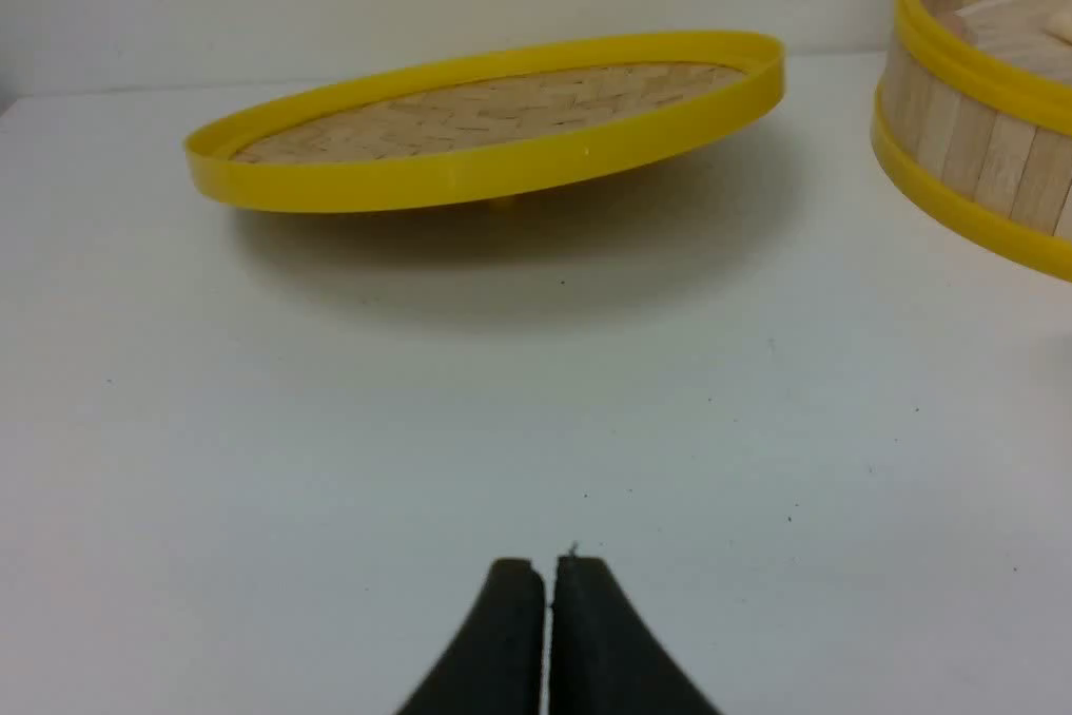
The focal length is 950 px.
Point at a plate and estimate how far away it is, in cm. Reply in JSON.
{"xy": [496, 124], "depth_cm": 48.3}
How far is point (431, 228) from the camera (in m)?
0.442
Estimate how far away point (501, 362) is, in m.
0.369
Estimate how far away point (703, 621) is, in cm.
27.6
